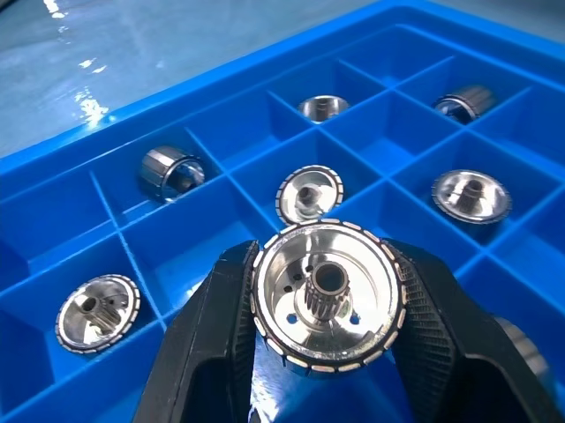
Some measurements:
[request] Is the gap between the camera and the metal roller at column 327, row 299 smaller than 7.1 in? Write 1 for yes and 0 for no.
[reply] 1
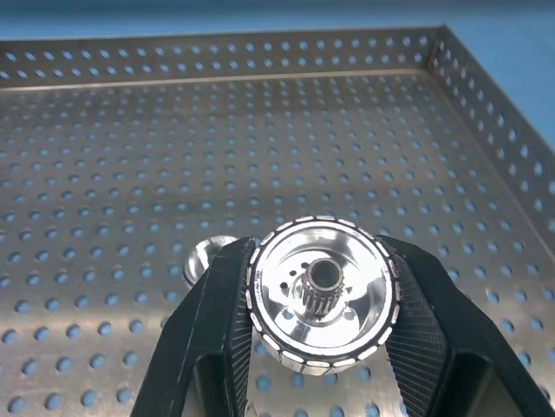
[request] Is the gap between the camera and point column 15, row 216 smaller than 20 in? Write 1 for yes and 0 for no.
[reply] 1
